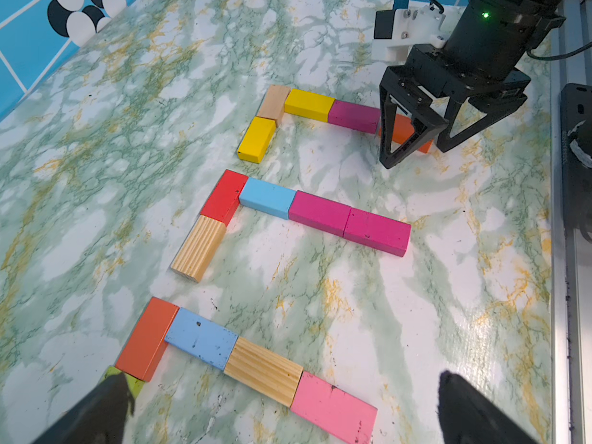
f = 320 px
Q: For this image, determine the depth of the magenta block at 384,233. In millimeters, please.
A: about 314 mm
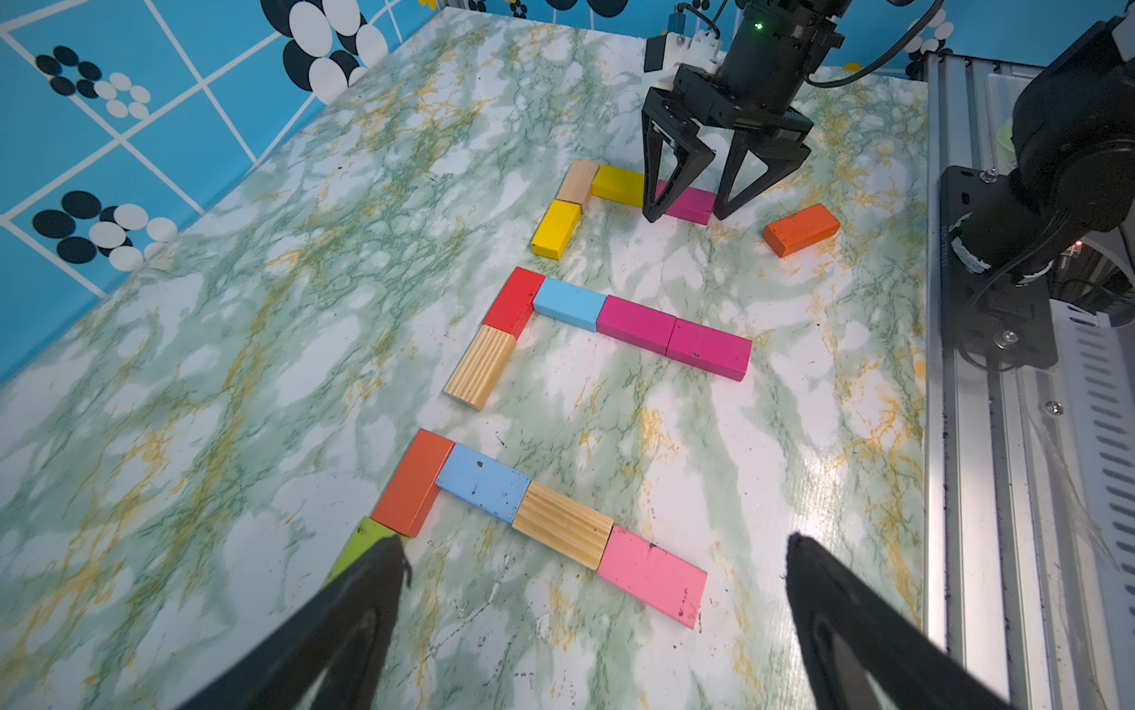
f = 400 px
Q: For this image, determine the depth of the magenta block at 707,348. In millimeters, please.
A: about 306 mm
